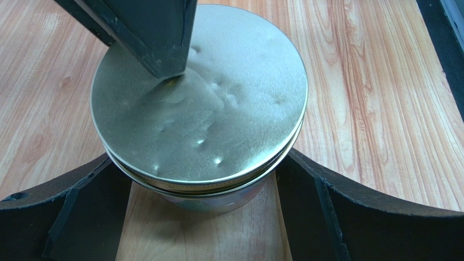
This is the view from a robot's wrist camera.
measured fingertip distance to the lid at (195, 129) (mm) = 62
